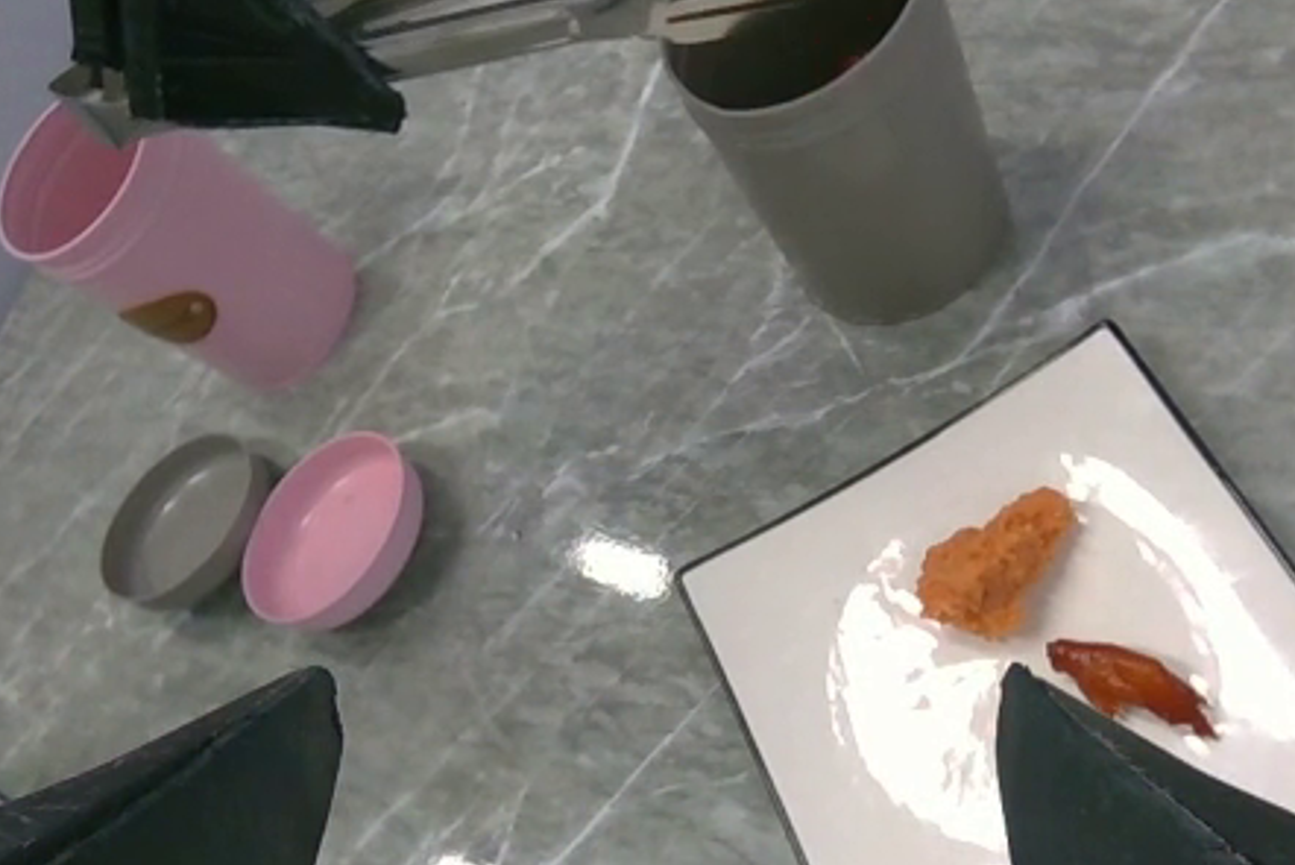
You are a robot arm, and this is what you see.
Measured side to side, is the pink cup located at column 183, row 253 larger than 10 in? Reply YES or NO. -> NO
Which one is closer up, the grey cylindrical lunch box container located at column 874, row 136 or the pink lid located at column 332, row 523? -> The grey cylindrical lunch box container
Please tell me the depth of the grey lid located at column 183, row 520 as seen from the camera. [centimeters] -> 67.9 cm
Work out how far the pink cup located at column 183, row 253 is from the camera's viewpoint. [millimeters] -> 588 mm
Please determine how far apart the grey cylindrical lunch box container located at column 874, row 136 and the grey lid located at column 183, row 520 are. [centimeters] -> 47.0 cm
